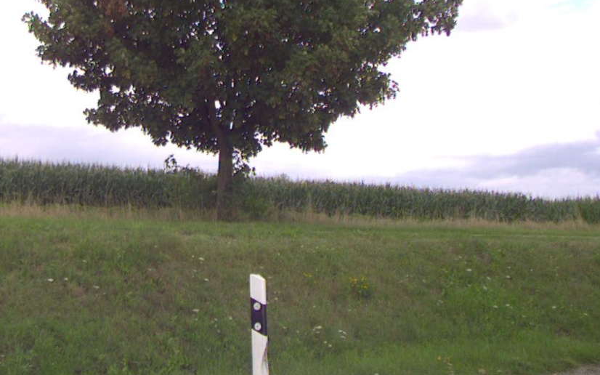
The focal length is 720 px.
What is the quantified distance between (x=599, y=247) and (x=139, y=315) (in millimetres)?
9002

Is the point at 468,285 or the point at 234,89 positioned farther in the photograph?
the point at 234,89

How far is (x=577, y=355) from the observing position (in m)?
8.47

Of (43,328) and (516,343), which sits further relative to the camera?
(516,343)

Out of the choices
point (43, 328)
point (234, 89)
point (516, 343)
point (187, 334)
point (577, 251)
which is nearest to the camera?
point (43, 328)

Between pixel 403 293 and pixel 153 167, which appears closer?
pixel 403 293

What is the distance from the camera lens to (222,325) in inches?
316

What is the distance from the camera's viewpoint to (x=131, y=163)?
30725 millimetres

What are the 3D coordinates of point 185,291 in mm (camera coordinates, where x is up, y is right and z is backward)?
(-1175, -1335, -8364)

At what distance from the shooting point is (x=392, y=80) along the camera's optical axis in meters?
16.9

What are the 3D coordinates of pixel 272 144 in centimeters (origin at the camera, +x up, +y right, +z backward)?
(98, -70, -1726)

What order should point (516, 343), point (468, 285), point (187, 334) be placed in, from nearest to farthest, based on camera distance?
point (187, 334) → point (516, 343) → point (468, 285)

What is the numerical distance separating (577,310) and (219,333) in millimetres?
5872

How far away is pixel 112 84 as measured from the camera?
18.4m

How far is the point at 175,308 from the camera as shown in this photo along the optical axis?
26.5ft

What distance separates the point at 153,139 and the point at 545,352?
1125cm

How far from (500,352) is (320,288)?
230 centimetres

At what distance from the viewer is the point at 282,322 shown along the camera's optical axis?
8.59 meters

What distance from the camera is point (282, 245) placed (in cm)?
1013

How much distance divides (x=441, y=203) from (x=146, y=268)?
27.8 metres

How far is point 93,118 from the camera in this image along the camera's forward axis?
19074 mm

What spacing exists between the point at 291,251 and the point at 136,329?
3.19 meters

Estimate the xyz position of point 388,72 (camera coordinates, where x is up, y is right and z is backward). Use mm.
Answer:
(2401, 1825, -16671)
